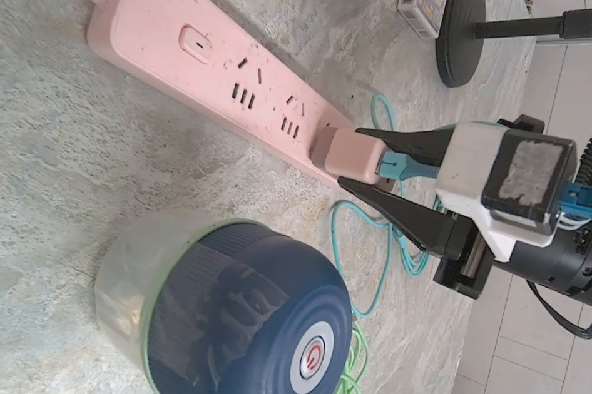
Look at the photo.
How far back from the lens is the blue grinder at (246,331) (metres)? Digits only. 0.148
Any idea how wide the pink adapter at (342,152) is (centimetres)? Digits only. 3.1
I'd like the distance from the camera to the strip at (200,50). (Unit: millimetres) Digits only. 200
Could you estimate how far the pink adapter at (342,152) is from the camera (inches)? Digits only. 10.9
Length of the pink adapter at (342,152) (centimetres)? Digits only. 4.6
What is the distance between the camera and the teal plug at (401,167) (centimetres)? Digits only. 27.5
